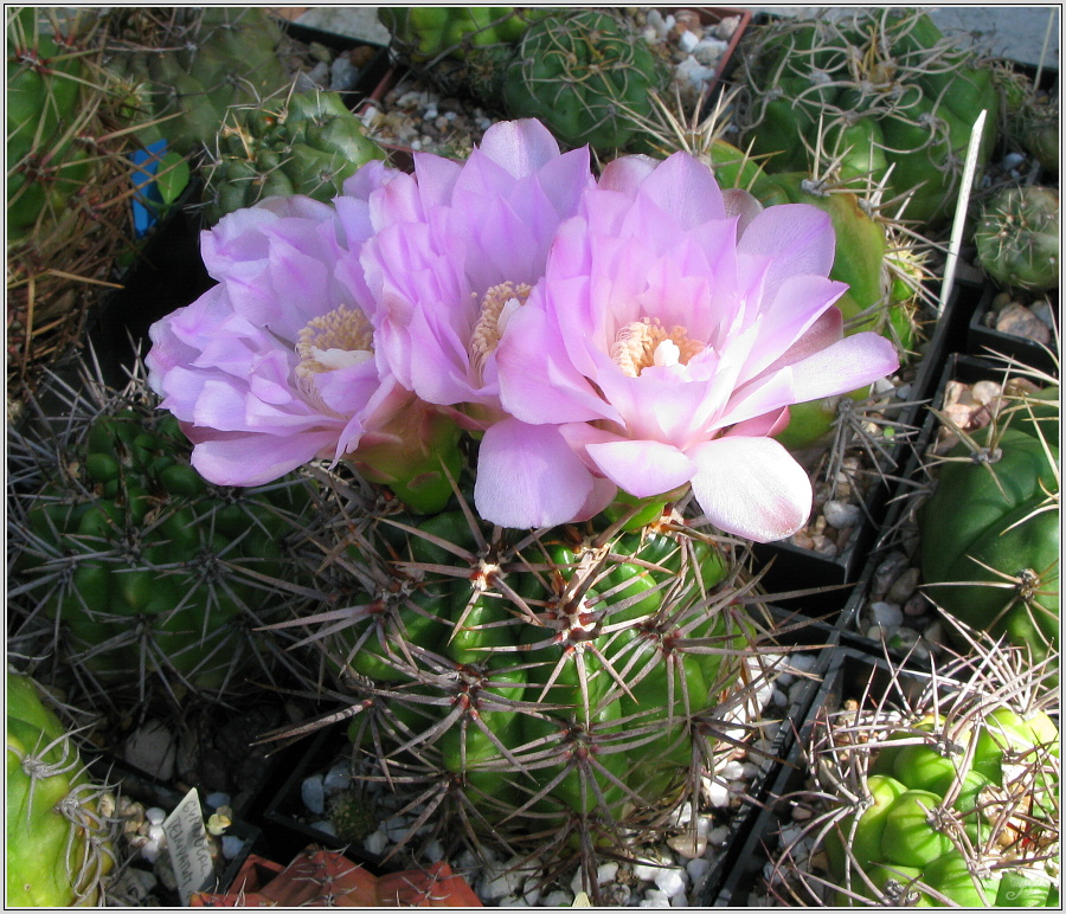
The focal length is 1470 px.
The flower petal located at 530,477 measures 16 mm across.
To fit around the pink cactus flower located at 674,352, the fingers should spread 63 mm.
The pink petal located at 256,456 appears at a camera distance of 211 mm.
